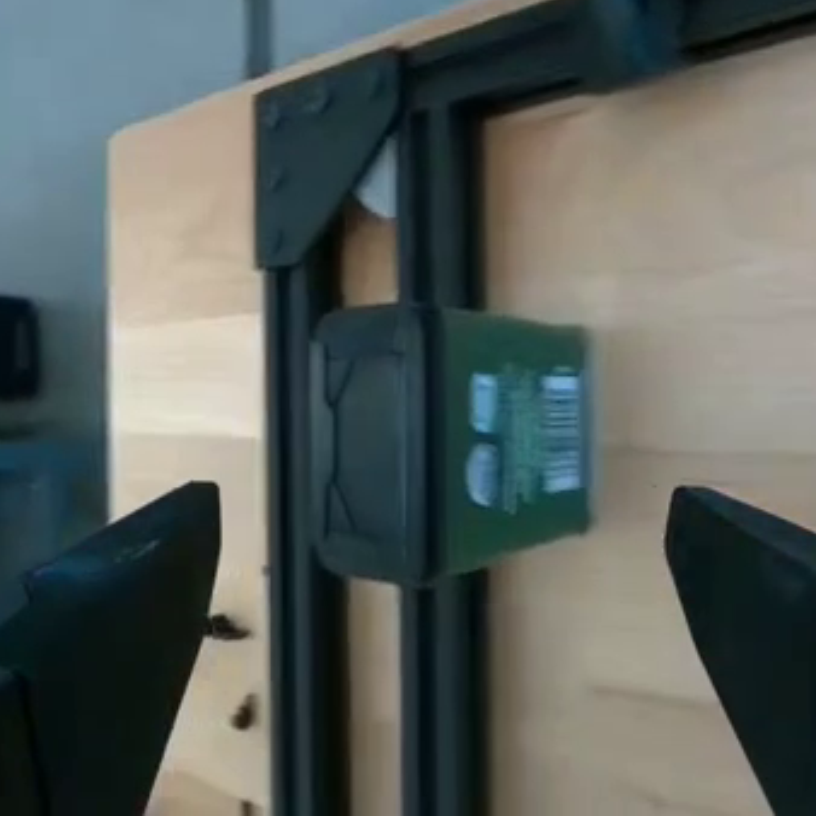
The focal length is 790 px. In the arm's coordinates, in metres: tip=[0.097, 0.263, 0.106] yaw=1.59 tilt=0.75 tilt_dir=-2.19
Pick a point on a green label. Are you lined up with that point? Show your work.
Green label: pixel (450, 440)
Spot straight below the gripper: (667, 487)
Error right in the picture: about -0.022 m
Error up in the picture: about 0.012 m
Picture right, in the arm's axes = (cos(yaw), sin(yaw)) = (cos(1.59), sin(1.59)) = (-0.019, 1.000)
Picture up, in the arm's axes = (-sin(yaw), cos(yaw)) = (-1.000, -0.019)
Move = error right * picture right + error up * picture up = -0.022 * (-0.019, 1.000) + 0.012 * (-1.000, -0.019) = (-0.012, -0.022) m
New position = tip + move = (0.097, 0.263) + (-0.012, -0.022) = (0.085, 0.241) m
Length of the move = sqrt((-0.012)^2 + (-0.022)^2) = 0.025 m
Lined up (within 0.02 m)? 0.025 >= 0.02, so no
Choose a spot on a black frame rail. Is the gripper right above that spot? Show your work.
Black frame rail: pixel (435, 114)
Spot straight below the gripper: (667, 487)
Error right in the picture: about -0.056 m
Error up in the picture: about 0.108 m
Picture right, in the arm's axes = (cos(yaw), sin(yaw)) = (cos(1.59), sin(1.59)) = (-0.019, 1.000)
Picture up, in the arm's axes = (-sin(yaw), cos(yaw)) = (-1.000, -0.019)
Move = error right * picture right + error up * picture up = -0.056 * (-0.019, 1.000) + 0.108 * (-1.000, -0.019) = (-0.107, -0.058) m
New position = tip + move = (0.097, 0.263) + (-0.107, -0.058) = (-0.010, 0.205) m
Length of the move = sqrt((-0.107)^2 + (-0.058)^2) = 0.122 m
Lined up (within 0.02 m)? 0.122 >= 0.02, so no
